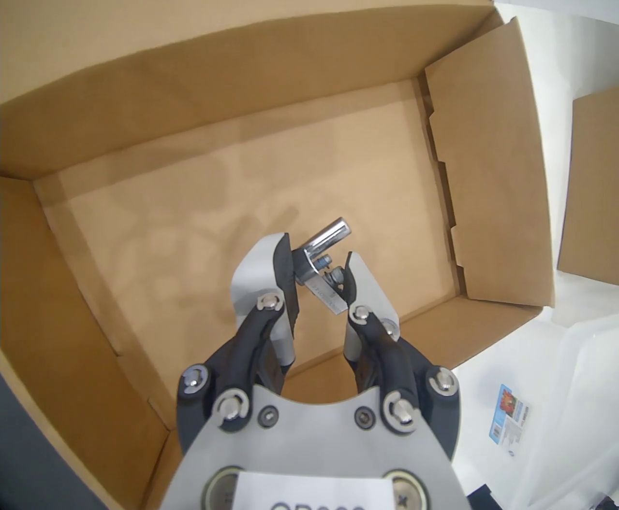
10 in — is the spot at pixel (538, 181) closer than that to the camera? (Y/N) Y
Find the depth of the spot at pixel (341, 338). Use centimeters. 20.5 cm
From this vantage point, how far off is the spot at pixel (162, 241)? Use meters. 0.157 m
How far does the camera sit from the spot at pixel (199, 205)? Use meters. 0.160 m
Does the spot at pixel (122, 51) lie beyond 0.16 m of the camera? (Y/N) N
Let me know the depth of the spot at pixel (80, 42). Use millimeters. 83 mm
